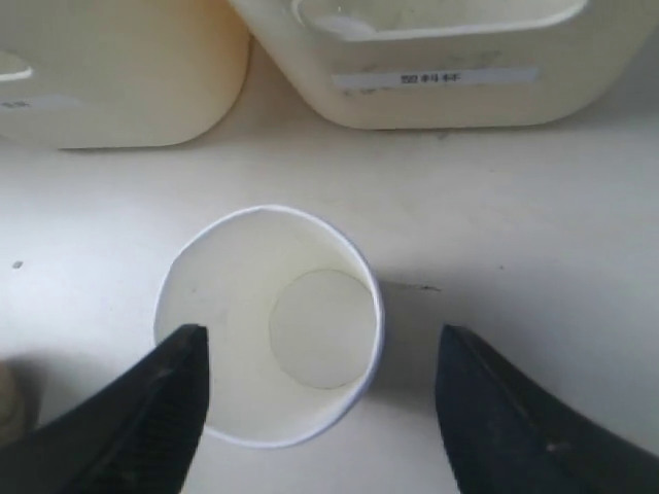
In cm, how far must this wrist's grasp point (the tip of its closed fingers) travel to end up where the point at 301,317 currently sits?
12.0

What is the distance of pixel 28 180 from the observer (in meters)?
0.297

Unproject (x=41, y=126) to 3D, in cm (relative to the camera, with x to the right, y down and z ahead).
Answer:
(-13.7, -4.8, 24.6)

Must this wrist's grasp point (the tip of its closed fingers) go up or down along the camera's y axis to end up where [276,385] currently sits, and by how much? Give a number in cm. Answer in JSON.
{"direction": "down", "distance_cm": 3.7}

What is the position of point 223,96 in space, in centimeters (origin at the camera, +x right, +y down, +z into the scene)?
(-5.3, -6.7, 26.3)

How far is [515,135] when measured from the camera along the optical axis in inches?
9.24

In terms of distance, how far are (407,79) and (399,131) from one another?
0.198 ft

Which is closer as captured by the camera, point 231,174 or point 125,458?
point 125,458

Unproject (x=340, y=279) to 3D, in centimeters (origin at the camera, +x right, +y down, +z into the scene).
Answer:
(0.6, 2.6, 23.9)

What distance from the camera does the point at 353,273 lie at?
0.769 ft

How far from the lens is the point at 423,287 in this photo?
8.98 inches

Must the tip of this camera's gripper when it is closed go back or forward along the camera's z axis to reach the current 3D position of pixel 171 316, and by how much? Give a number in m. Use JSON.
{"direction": "forward", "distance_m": 0.050}

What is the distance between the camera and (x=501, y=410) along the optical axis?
84 millimetres

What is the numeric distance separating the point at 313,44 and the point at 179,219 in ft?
0.439

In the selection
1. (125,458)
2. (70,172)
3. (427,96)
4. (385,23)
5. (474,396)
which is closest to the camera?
(125,458)

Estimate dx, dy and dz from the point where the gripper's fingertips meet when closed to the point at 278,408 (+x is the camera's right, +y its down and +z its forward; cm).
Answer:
(-1.8, 3.6, 6.9)

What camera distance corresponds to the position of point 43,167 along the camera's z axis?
0.973 ft

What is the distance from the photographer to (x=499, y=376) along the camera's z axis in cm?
9.2

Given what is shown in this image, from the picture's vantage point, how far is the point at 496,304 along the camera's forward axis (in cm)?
21.9

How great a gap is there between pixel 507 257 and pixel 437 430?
0.079 metres

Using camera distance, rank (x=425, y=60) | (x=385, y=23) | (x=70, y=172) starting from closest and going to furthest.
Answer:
(x=425, y=60) → (x=385, y=23) → (x=70, y=172)

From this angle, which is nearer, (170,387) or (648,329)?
(170,387)

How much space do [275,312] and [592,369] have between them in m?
0.137

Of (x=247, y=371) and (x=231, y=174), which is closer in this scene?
(x=247, y=371)

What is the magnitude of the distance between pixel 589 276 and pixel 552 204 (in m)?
0.034

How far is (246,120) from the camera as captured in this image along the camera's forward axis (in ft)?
0.892

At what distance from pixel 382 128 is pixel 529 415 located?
180 mm
